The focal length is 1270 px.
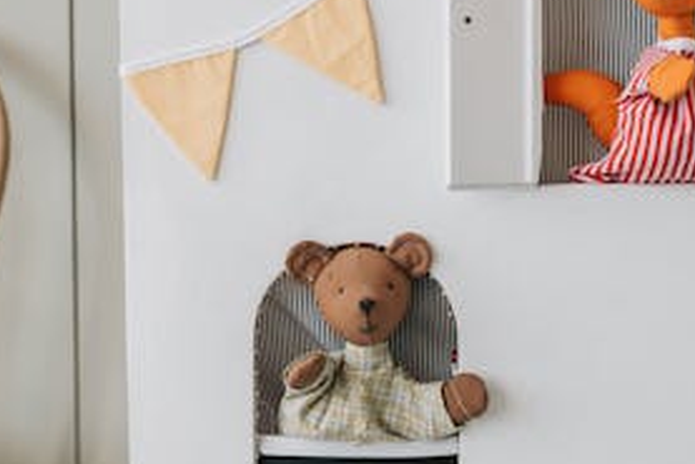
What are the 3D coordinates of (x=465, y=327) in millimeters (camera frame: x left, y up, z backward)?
(-104, -83, -1118)

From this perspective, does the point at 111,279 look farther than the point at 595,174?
Yes

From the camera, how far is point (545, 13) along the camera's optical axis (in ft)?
3.69

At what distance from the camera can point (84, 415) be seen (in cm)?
153

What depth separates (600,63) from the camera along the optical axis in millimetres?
1133

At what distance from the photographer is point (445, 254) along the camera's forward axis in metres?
1.11

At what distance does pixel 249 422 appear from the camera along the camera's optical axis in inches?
45.0

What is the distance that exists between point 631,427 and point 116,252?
0.66 m

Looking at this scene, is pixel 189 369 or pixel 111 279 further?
pixel 111 279

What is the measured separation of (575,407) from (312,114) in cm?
35

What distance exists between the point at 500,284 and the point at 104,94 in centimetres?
59

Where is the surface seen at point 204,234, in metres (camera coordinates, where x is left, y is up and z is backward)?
(0.13, 0.00, -1.13)

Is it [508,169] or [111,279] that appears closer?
[508,169]

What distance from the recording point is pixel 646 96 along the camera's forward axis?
1.05 m

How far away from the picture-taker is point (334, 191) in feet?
3.65

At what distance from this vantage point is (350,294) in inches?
42.7

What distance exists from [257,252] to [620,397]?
13.5 inches

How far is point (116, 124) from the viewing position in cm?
149

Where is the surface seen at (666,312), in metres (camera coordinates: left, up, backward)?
(-0.28, -0.07, -1.11)

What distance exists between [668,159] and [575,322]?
17 centimetres

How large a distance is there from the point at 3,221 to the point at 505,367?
68cm
